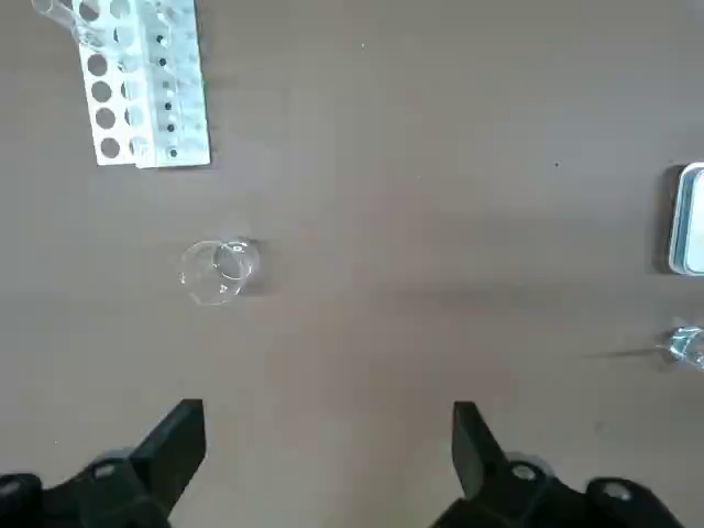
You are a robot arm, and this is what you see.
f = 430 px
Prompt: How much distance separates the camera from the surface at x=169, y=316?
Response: 0.620 meters

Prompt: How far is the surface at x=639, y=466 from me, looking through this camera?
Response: 0.650 meters

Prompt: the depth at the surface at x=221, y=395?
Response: 0.641 meters

